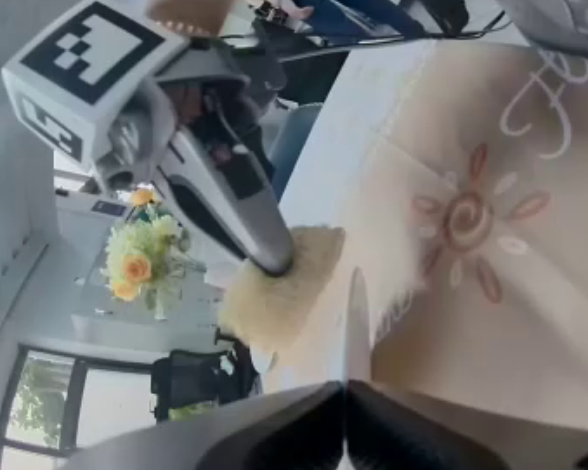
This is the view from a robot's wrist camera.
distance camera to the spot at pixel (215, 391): 1871 mm
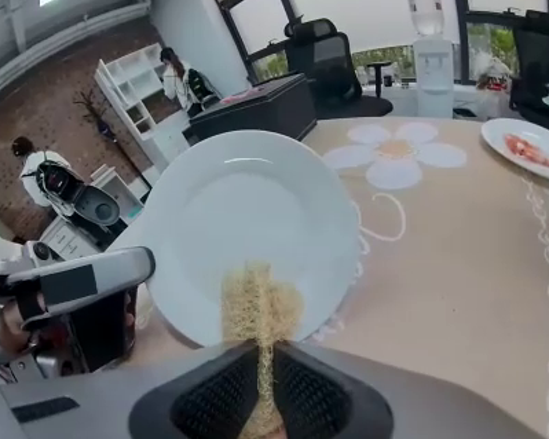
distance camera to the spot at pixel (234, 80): 2653 mm
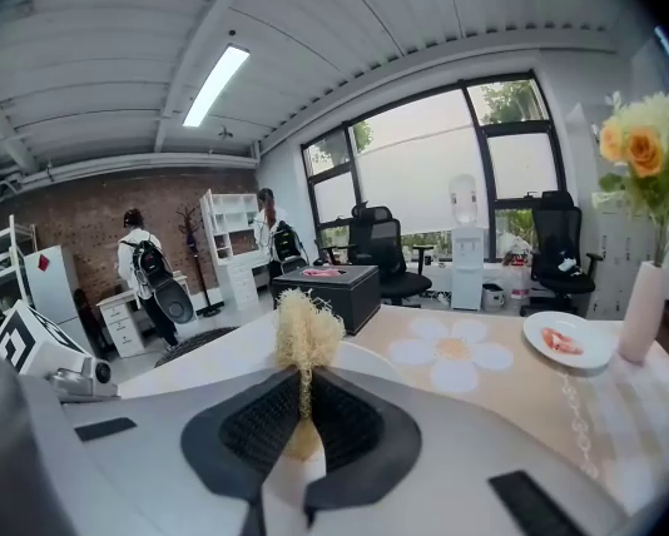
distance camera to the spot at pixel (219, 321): 2283 mm
